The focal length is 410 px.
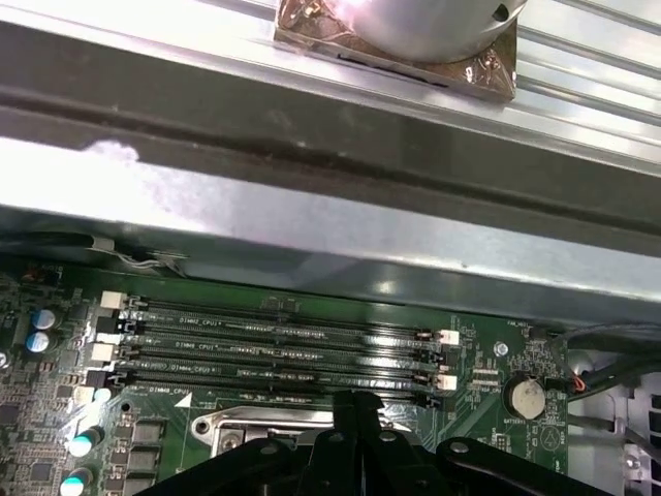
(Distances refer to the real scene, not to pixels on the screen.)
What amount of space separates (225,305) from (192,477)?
0.102 metres

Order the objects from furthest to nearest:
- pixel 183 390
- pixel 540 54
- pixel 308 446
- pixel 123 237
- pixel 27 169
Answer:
1. pixel 540 54
2. pixel 183 390
3. pixel 123 237
4. pixel 308 446
5. pixel 27 169

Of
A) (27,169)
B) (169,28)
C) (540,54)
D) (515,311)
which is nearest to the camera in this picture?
(27,169)

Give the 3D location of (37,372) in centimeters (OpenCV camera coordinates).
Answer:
(-11.8, 4.9, 16.5)

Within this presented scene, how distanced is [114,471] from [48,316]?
6.8cm

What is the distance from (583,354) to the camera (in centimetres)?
24.6

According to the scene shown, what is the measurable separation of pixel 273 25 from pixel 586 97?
22.5cm

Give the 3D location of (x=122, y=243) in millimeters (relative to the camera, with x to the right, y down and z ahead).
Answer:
(-71, -3, 140)

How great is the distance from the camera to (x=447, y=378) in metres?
0.187

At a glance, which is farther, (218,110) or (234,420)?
(234,420)

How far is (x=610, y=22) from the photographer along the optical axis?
12.06 inches

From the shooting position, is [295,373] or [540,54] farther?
[540,54]

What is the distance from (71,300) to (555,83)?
325 millimetres

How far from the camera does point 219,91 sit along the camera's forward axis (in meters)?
0.045

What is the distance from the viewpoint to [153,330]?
17.5 cm

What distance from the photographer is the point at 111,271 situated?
0.572 feet

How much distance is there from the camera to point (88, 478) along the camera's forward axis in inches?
6.37

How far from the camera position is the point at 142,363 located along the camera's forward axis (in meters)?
0.172

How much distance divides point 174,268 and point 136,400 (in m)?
0.059

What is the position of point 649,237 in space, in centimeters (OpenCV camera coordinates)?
(4.7, -0.2, 5.9)

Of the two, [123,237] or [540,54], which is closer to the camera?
[123,237]

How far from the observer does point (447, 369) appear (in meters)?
0.191

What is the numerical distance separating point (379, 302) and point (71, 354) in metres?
0.138
